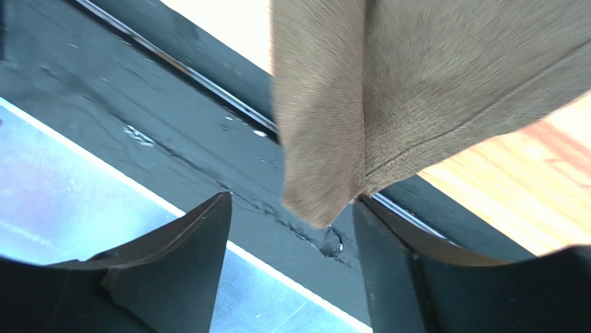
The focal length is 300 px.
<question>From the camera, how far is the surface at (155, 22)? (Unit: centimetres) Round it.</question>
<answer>That's 21 cm.</answer>
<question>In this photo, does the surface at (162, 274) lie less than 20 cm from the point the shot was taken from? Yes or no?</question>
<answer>Yes</answer>
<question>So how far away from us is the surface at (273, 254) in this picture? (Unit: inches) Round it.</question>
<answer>11 in.</answer>
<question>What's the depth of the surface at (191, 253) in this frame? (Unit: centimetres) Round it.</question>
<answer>About 9 cm.</answer>
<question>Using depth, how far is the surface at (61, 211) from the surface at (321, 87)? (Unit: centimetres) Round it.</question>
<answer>Looks like 35 cm.</answer>
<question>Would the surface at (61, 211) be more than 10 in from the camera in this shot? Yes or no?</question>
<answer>Yes</answer>
